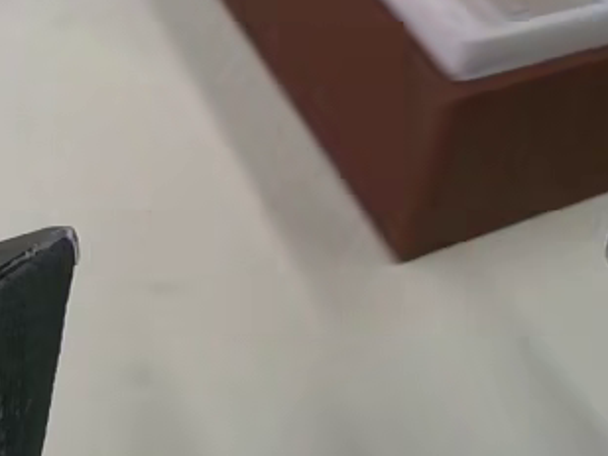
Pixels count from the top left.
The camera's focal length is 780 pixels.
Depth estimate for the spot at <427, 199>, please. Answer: About 158 mm
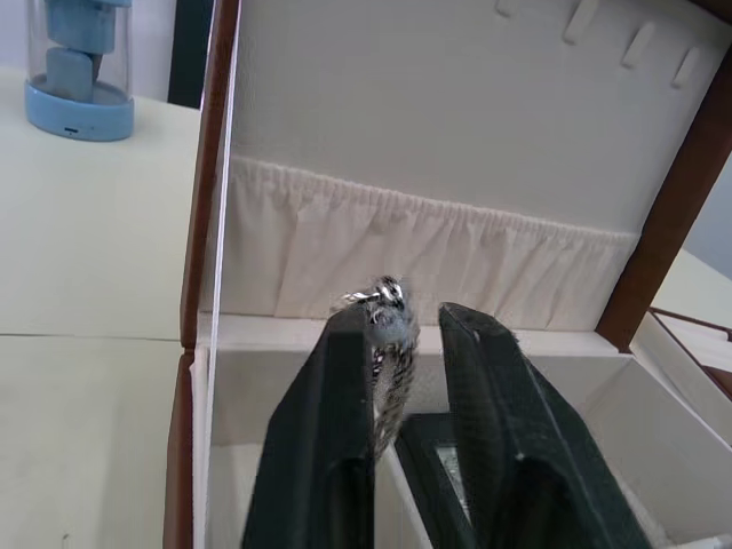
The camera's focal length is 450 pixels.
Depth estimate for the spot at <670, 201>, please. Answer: About 226 mm
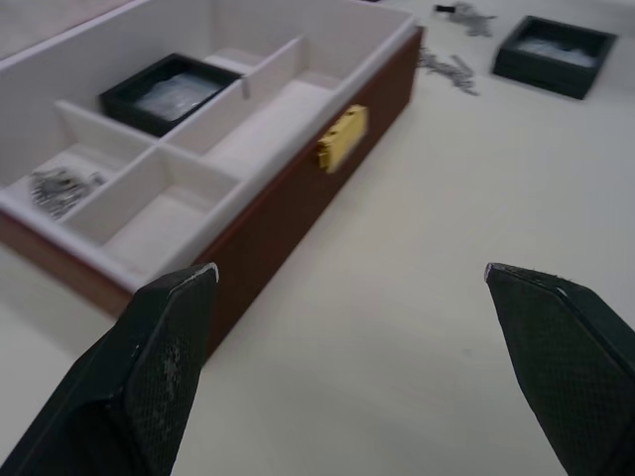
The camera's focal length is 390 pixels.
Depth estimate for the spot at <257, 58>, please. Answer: About 301 mm
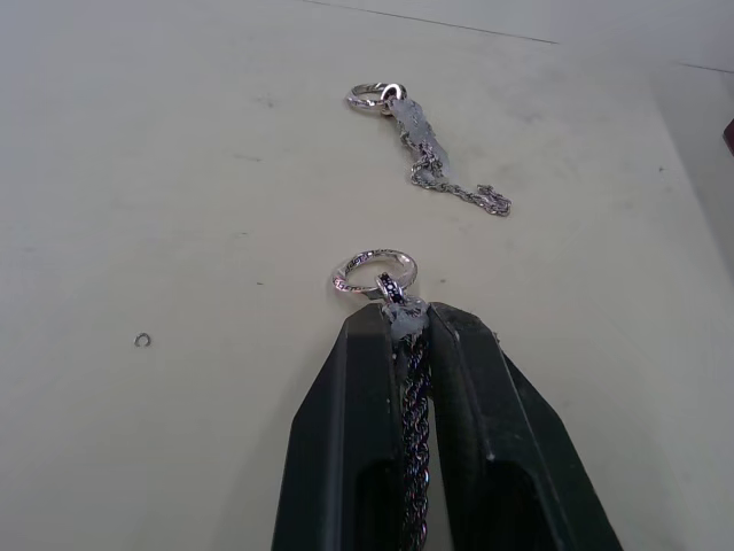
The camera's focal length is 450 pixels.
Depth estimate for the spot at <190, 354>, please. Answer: About 101 mm
